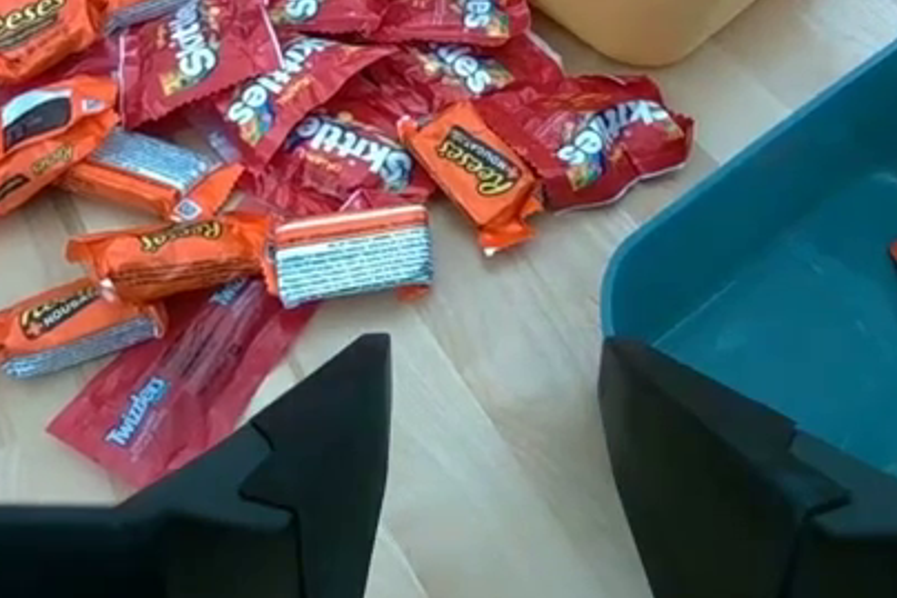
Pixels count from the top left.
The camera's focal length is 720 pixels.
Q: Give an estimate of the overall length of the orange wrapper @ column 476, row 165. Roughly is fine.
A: My estimate is 0.06 m.
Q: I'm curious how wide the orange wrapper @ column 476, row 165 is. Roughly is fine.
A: My estimate is 0.03 m.
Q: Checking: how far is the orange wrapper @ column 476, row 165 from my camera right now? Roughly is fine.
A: 0.28 m, roughly.
